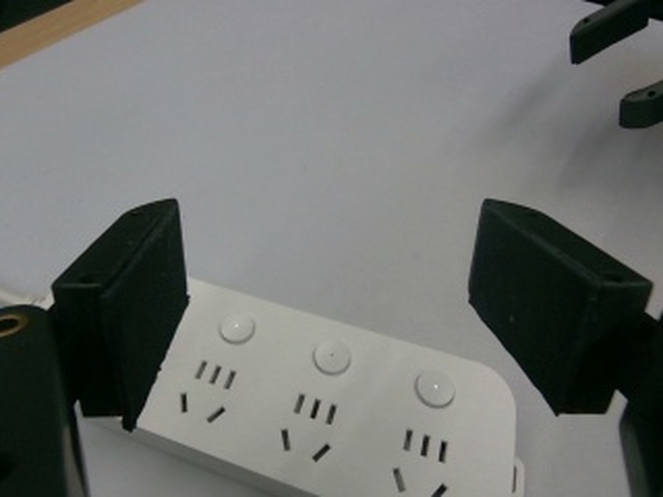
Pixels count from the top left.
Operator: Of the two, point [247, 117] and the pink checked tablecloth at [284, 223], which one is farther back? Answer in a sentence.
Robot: This image doesn't seem to have a pink checked tablecloth in it.
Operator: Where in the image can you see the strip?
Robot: [326, 404]
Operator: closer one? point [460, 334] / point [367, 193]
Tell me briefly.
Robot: Going with point [460, 334].
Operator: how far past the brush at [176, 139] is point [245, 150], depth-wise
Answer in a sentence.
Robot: No brush in view, so I can't say.
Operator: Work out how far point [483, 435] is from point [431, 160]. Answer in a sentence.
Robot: My estimate is 7.3 inches.
